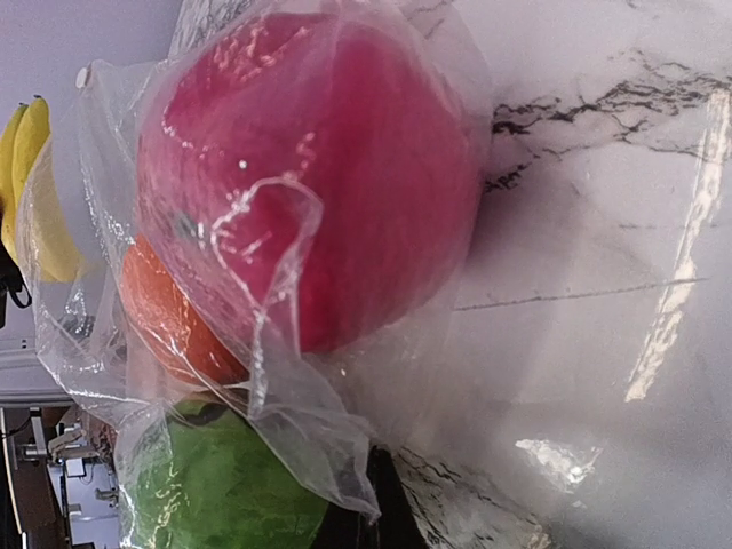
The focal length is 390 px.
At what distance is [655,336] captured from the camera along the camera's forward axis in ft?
0.201

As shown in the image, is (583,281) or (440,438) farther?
(440,438)

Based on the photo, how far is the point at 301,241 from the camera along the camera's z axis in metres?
0.061

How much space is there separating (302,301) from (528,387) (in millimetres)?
58

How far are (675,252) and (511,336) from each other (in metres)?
0.043

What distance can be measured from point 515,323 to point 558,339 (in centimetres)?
1.2

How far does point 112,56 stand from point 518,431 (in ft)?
2.805

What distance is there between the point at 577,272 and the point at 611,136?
0.031 metres

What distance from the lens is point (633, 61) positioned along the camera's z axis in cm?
6.2

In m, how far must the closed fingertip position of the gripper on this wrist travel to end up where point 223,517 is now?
0.037

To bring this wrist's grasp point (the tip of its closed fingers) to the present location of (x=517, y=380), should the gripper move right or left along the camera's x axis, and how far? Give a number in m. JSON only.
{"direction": "right", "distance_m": 0.037}

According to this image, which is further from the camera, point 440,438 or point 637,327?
point 440,438

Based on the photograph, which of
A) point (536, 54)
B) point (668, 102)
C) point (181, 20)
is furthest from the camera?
point (181, 20)

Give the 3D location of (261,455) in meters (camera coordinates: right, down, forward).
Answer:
(-0.025, 0.048, 0.093)

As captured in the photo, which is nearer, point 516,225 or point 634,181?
point 634,181

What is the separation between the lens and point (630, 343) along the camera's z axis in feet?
0.215

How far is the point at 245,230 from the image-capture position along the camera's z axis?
62 mm

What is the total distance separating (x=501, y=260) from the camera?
9.2 centimetres

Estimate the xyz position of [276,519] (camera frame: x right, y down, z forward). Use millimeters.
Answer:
(-20, 61, 83)

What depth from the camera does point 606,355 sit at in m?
0.070

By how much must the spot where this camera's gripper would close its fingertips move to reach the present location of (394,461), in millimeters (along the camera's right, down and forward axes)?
(11, 11, 27)

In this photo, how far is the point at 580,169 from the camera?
7.5 centimetres

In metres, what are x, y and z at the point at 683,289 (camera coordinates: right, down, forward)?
(0.062, 0.004, 0.057)

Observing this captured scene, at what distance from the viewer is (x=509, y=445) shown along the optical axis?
87 mm

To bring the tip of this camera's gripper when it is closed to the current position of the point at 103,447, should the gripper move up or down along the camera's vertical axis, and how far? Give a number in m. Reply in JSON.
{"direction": "down", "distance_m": 0.428}

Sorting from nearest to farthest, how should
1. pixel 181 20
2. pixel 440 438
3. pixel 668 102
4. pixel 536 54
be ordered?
pixel 668 102, pixel 536 54, pixel 440 438, pixel 181 20
